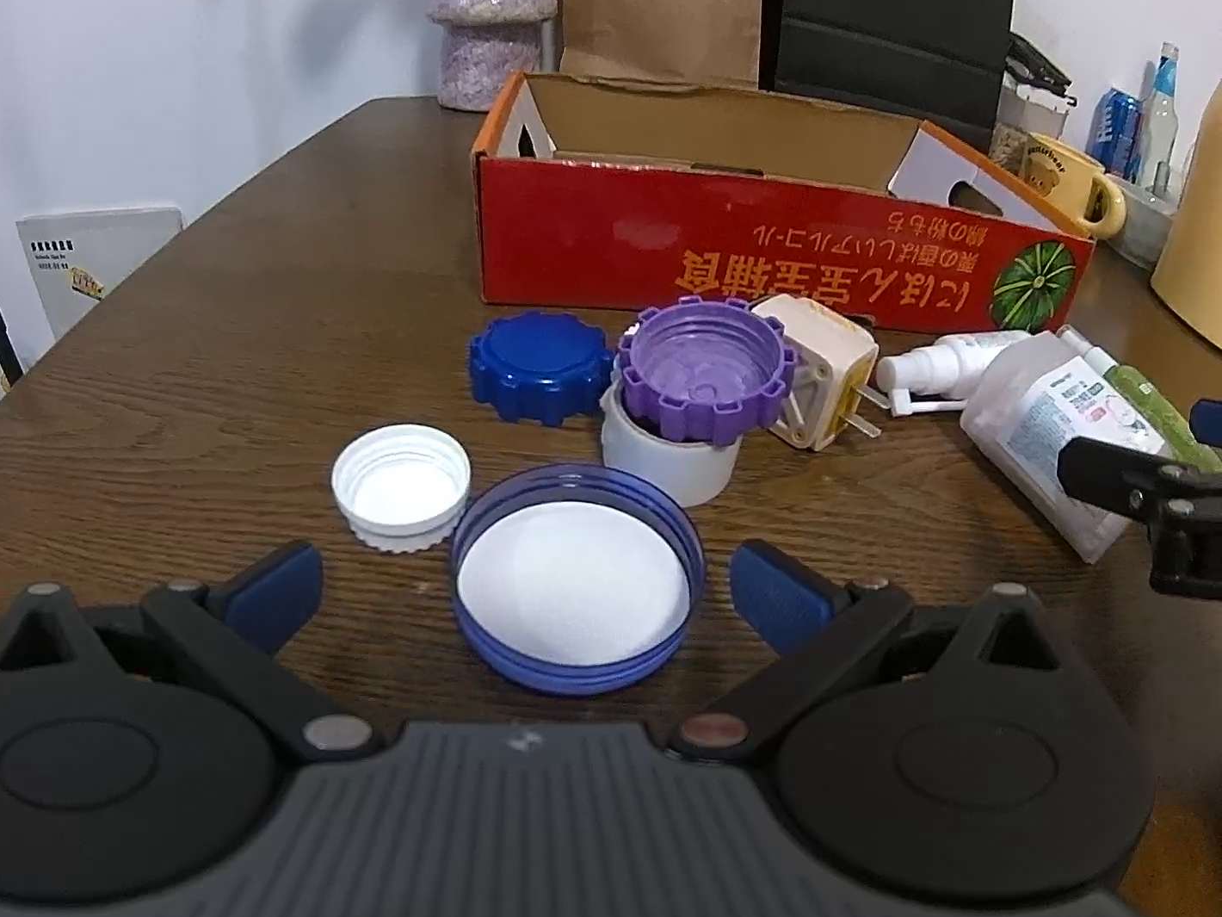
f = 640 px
will need to grip the white cap seen at column 401, row 486, how wide is it
=> approx. 4 cm
Next, the distance between the worktop seen at column 207, row 365 and the large blue-rimmed lid seen at column 577, row 602.
=> approx. 20 cm
Let me know the depth of the purple cap seen at column 706, row 378.
=> approx. 19 cm
Depth-wise, the white cap seen at column 401, row 486 or the dark blue cap seen at column 539, row 378: which comes first?
=> the white cap
I want to know how far the large blue-rimmed lid seen at column 577, row 602 is from the camera.
=> approx. 17 cm
